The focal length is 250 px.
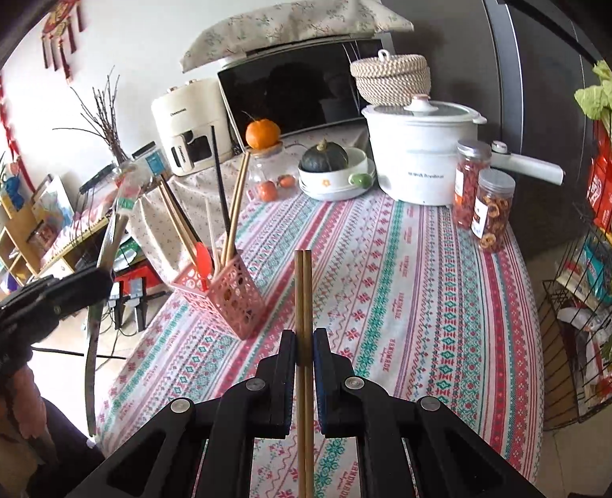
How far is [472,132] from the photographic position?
315 millimetres

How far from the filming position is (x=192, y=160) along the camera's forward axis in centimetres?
63.4

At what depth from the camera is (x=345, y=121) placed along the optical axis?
62.4 centimetres

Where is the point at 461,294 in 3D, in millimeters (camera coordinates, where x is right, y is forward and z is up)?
(205, 273, -55)

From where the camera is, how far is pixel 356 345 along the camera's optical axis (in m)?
0.262

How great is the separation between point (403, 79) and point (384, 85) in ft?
0.130

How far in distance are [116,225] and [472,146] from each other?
0.417m

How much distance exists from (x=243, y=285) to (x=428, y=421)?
0.276 m

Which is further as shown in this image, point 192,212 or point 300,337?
point 192,212

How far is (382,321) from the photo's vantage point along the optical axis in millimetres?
280

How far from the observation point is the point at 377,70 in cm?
35.7

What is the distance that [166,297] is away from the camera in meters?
0.913

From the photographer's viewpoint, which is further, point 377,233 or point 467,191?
point 377,233

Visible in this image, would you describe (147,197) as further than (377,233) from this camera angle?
Yes

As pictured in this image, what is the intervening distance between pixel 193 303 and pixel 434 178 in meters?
0.424

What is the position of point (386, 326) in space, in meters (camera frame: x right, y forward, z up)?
(0.097, 0.272, -0.091)

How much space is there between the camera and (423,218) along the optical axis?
0.408m

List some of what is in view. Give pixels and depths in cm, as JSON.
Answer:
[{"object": "tablecloth", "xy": [403, 280], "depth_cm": 31.8}, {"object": "squash", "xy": [324, 157], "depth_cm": 47.9}, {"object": "pink holder", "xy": [228, 298], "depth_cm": 28.1}, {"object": "air fryer", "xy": [188, 129], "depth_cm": 61.4}, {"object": "microwave", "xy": [296, 93], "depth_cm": 56.2}, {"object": "white pot", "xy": [419, 153], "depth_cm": 35.5}]
